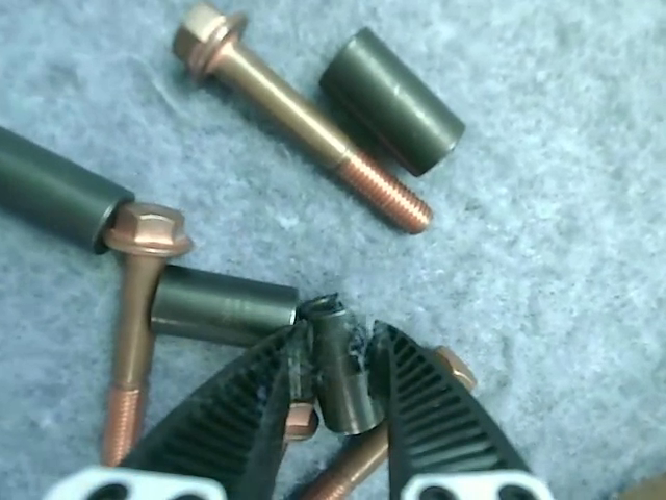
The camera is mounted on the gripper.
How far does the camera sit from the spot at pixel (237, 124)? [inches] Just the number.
4.8
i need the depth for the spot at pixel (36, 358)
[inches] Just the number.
5.0
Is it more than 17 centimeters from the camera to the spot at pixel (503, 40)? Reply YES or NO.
NO
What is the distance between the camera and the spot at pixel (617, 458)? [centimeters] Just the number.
15.0
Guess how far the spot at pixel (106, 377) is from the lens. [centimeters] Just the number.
13.1
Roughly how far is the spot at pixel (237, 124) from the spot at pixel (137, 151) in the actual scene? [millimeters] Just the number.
26
